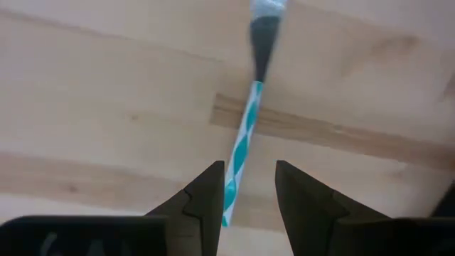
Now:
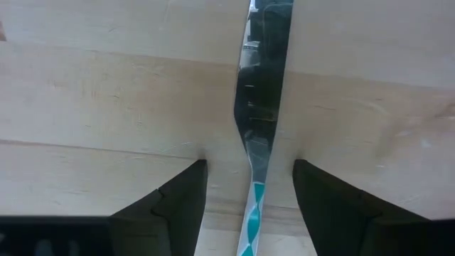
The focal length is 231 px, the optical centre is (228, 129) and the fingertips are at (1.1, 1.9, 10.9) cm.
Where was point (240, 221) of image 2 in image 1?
[238, 121]
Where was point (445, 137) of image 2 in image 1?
[382, 64]
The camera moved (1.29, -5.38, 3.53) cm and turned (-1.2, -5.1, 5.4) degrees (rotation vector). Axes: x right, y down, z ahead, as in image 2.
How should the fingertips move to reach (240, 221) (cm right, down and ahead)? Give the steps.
Same point in image 1: (238, 121)
Lens distortion: small
Without the rotation = (238, 121) rotated by (1.2, 5.1, -5.4) degrees = (258, 114)
Shift in y = 114 - 221 = -107 px
Pixels from centre = 114 - 129 = -15 px
Depth = (focal length · move down - pixels from centre · move ahead) / shift = (231 · (-5.38) - (-15) · 3.53) / (-107) = (-1242.78 - (-52.95)) / (-107) = -1189.83 / (-107) = 11.1 cm
Right of the camera = (x - centre x) · depth / focal length = (240 - 228) · 11.1 / 231 = 0.6 cm
Down from the camera = (y - centre y) · depth / focal length = (221 - 129) · 11.1 / 231 = 4.4 cm
Offset = (right, down, depth) - fingertips = (0.6, 4.4, 11.1) - (1.1, 1.9, 10.9) = (-0.5, 2.5, 0.2) cm
Between the fingers? no
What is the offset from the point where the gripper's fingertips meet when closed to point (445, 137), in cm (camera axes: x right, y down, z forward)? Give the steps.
Same point in image 1: (382, 64)
Lens distortion: small
Without the rotation = (382, 64) rotated by (1.2, 5.1, -5.4) degrees = (407, 38)
Shift in y = 38 - 137 = -99 px
Pixels from centre = 38 - 129 = -91 px
Depth = (focal length · move down - pixels from centre · move ahead) / shift = (231 · (-5.38) - (-91) · 3.53) / (-99) = (-1242.78 - (-321.23)) / (-99) = -921.55 / (-99) = 9.3 cm
Right of the camera = (x - centre x) · depth / focal length = (445 - 228) · 9.3 / 231 = 8.7 cm
Down from the camera = (y - centre y) · depth / focal length = (137 - 129) · 9.3 / 231 = 0.3 cm
Offset = (right, down, depth) - fingertips = (8.7, 0.3, 9.3) - (1.1, 1.9, 10.9) = (7.6, -1.6, -1.6) cm
Between the fingers? no
